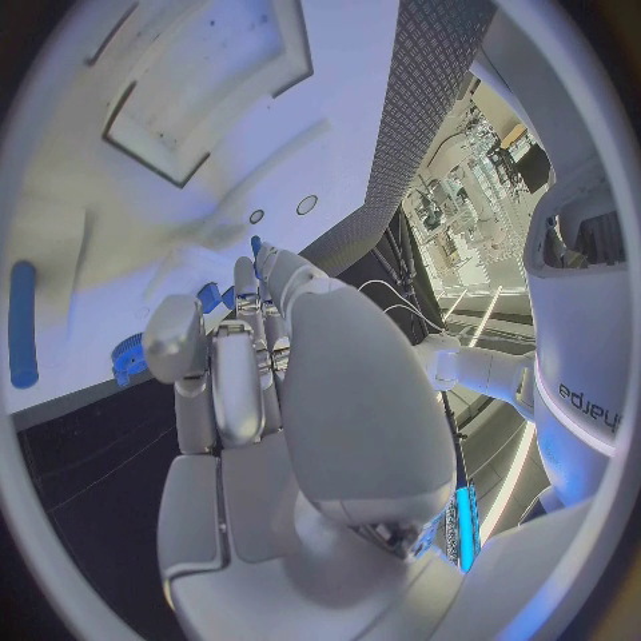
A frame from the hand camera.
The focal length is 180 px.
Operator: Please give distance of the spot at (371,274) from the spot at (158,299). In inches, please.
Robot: 27.6 inches
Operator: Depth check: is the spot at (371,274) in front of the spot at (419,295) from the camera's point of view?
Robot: Yes
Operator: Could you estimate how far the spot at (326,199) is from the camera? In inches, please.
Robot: 6.8 inches
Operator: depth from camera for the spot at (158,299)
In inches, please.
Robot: 4.9 inches
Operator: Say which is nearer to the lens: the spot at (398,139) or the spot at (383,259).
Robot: The spot at (398,139)
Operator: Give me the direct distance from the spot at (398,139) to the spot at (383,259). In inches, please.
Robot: 22.0 inches
